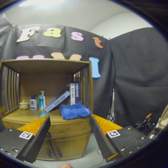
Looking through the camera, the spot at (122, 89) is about 40.2 inches away.
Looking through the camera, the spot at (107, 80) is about 40.2 inches away.
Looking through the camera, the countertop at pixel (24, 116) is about 13.2 inches away.
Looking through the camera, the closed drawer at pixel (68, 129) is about 13.6 inches away.
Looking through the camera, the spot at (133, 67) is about 35.7 inches away.
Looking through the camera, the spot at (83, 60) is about 34.7 inches away.
